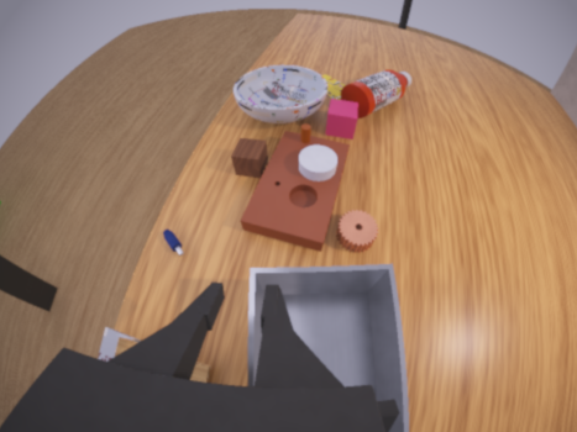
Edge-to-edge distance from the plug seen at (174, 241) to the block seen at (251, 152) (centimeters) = 10.2
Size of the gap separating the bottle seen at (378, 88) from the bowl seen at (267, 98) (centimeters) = 2.5
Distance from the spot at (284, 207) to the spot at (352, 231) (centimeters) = 7.1
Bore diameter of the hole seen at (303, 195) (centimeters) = 3.0
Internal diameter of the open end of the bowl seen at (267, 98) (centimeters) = 12.6
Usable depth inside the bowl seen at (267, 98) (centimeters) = 4.4
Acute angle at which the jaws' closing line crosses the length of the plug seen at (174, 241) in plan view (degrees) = 46
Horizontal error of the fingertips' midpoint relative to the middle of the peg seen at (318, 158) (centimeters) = 17.4
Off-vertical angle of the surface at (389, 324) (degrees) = 0
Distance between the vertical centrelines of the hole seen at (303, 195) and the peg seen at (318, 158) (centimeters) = 4.4
